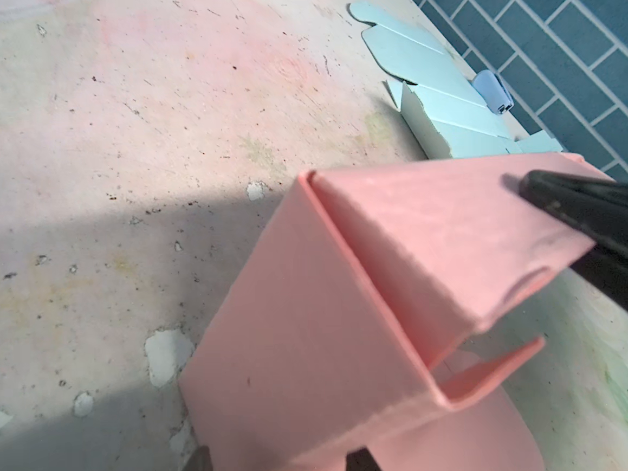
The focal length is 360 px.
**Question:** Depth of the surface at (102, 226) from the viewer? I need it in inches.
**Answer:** 5.8 inches

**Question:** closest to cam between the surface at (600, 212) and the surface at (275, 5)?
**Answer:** the surface at (600, 212)

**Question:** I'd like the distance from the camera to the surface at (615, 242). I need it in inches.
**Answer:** 3.6 inches

